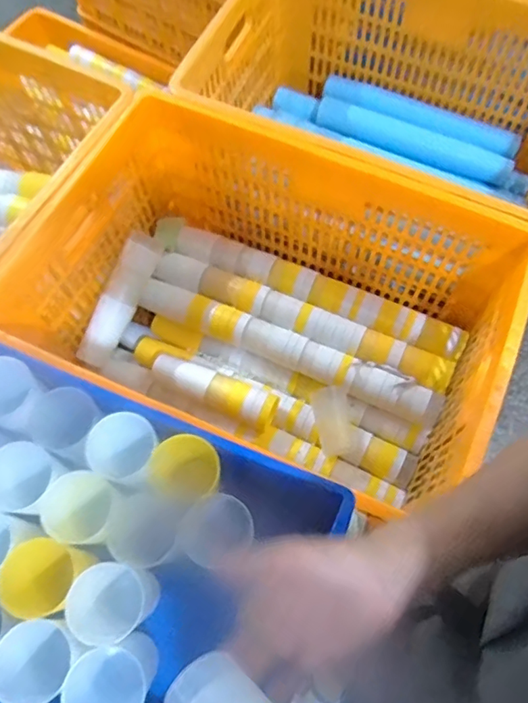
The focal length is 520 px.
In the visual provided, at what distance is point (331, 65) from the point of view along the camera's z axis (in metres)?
1.166

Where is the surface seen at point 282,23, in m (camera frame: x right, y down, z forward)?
(0.041, -0.695, 1.124)

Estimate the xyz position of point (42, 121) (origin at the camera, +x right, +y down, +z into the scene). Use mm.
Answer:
(-425, -444, 1045)

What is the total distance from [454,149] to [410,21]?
0.276 m

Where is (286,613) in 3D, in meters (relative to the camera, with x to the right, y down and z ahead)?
(0.017, 0.193, 0.376)

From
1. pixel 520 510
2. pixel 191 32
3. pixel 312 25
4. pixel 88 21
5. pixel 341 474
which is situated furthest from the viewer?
pixel 88 21

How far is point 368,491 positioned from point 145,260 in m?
0.546

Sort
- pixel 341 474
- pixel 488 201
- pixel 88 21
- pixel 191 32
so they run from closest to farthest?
pixel 488 201 < pixel 341 474 < pixel 191 32 < pixel 88 21

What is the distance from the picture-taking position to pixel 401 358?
0.878 metres

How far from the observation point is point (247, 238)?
1.051 meters

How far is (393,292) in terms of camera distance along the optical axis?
98.5 cm

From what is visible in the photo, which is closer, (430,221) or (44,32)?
(430,221)

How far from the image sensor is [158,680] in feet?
1.598

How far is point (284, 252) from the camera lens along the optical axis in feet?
3.388

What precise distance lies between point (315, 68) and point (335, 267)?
1.698ft

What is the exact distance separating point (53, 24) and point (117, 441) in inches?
62.44

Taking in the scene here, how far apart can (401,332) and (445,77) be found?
59.0cm

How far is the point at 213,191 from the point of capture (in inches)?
38.68

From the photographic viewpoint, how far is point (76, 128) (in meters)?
1.002

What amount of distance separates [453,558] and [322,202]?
64.8cm

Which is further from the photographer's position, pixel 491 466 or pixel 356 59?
pixel 356 59

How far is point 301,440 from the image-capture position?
881 mm

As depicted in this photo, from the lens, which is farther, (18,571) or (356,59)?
(356,59)
